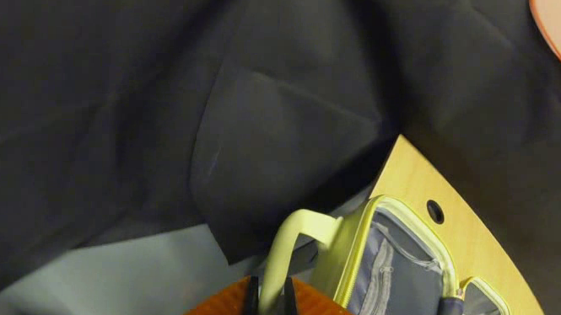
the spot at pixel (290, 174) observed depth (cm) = 67.5
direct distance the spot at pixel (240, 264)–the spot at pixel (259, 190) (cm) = 44.9
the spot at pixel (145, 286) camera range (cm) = 73.1
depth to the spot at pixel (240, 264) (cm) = 94.8
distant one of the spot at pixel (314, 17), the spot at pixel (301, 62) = spot at pixel (301, 62)
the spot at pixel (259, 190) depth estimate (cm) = 70.6
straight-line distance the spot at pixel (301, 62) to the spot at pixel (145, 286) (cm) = 89.2
